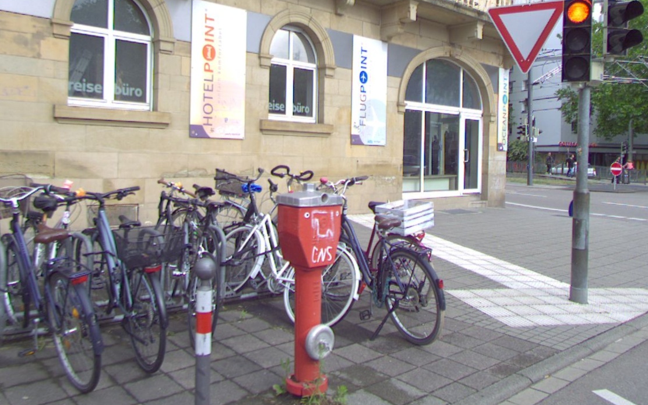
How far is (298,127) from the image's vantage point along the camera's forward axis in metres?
10.9

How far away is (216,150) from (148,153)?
1.25m

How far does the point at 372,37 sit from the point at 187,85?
15.2ft

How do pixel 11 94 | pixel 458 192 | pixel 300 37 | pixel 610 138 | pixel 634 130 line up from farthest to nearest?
pixel 610 138 → pixel 634 130 → pixel 458 192 → pixel 300 37 → pixel 11 94

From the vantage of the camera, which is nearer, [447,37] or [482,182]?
[447,37]

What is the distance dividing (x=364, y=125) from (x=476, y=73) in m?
4.71

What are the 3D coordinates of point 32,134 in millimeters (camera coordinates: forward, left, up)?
(7727, 4001, 892)

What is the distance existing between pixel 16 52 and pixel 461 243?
22.8 feet

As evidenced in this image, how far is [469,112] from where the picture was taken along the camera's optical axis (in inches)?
605

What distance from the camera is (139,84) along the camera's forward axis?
9814mm

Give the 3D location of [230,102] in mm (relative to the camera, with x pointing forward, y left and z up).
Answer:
(9922, 1636, 1676)

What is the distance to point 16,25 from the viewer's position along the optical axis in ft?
24.5

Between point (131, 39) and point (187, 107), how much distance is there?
1.34m

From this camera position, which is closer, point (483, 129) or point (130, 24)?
point (130, 24)

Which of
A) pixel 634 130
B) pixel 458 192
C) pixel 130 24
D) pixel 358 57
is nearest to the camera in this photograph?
pixel 130 24

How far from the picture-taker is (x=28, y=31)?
7562 millimetres

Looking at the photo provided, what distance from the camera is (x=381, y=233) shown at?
554cm

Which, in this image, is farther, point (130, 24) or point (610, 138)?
point (610, 138)

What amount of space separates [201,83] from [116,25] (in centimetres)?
252

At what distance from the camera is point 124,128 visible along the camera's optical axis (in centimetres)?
862

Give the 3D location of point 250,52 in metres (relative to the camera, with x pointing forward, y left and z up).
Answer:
(10.12, 1.32, 2.58)

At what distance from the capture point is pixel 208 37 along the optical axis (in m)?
9.49

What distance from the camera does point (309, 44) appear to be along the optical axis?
37.7 ft
